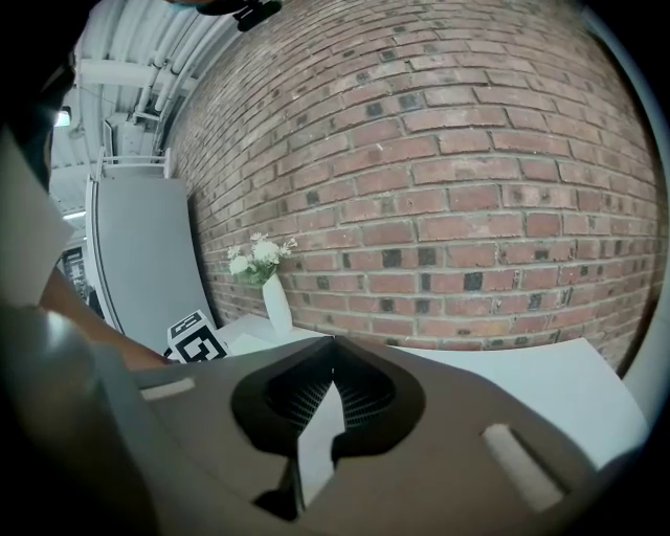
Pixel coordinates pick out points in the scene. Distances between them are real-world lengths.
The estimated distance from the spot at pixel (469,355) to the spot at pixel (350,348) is 0.41 metres.
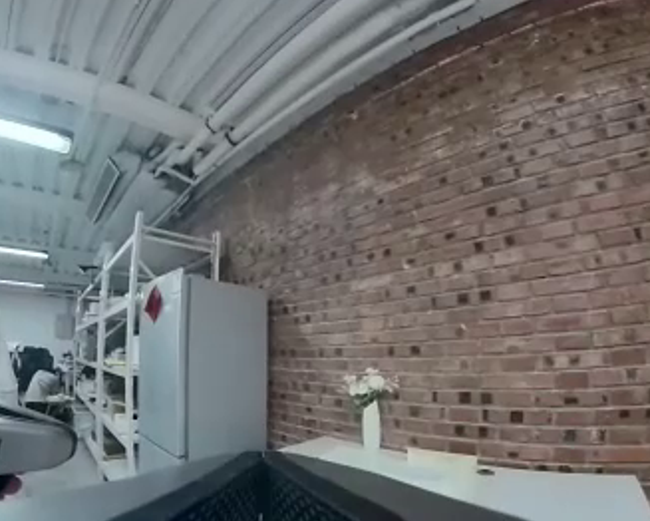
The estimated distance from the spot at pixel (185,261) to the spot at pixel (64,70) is 1.56 metres.
